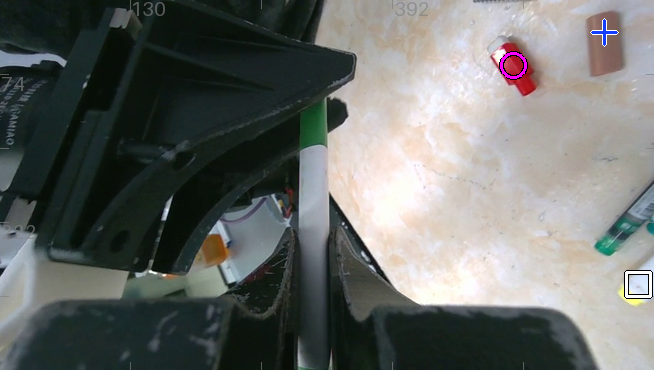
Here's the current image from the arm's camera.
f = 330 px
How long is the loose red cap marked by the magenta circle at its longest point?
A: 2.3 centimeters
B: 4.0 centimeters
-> B: 4.0 centimeters
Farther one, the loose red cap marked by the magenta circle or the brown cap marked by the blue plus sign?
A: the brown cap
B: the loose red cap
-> B: the loose red cap
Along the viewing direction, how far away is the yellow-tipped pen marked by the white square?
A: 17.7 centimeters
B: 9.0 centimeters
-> A: 17.7 centimeters
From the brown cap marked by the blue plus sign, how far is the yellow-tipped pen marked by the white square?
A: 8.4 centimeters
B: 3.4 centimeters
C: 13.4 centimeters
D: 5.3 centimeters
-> C: 13.4 centimeters
